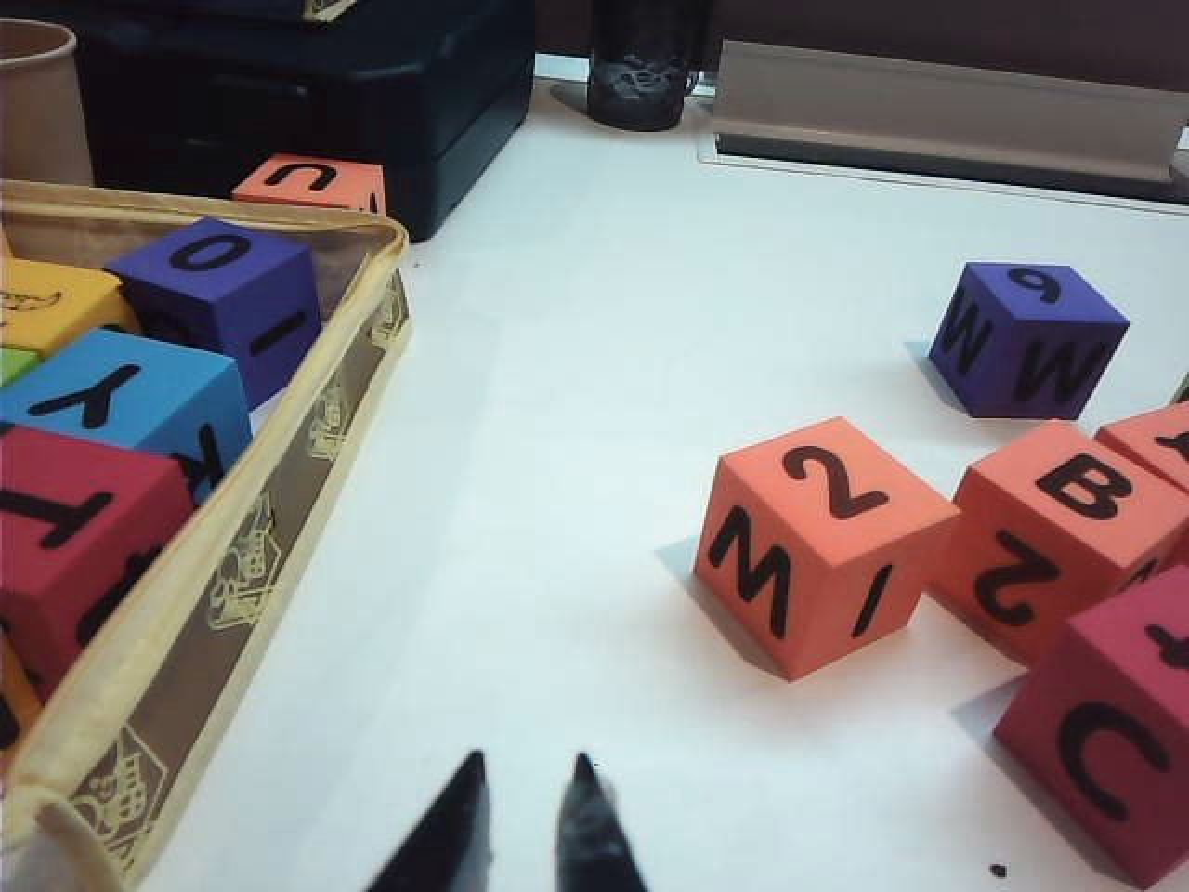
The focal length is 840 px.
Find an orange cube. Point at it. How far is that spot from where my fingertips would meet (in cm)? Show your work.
Where the fingertips would meet: pixel (527, 786), depth ~ 9.5 cm
Orange cube: pixel (818, 543), depth ~ 22.7 cm
Forward = object depth - fingertip depth = 22.7 - 9.5 = 13.2 cm
Right of the fingertips ~ 6.5 cm
Down from the fingertips ~ -1.2 cm
Distance = sqrt(forward**2 + right**2 + down**2) = sqrt(13.2**2 + 6.5**2 + (-1.2)**2) = 14.8 cm
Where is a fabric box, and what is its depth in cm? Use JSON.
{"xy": [279, 502], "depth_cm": 25.7}
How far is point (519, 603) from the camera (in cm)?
26.7
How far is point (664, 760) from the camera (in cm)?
22.9
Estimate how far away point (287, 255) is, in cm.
32.3
